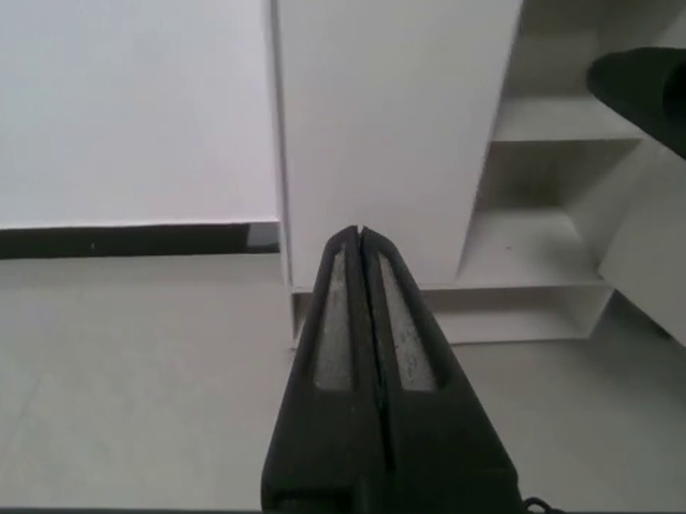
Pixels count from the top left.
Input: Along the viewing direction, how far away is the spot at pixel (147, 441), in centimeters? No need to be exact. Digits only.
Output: 58
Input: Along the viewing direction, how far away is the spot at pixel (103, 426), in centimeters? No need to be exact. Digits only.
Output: 59
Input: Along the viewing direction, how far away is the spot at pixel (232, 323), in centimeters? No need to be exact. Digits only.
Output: 73
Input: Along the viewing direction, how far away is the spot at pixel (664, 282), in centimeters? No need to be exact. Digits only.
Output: 56
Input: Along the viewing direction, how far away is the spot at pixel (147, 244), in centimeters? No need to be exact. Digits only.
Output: 80
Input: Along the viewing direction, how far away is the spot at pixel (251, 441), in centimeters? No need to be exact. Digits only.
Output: 59
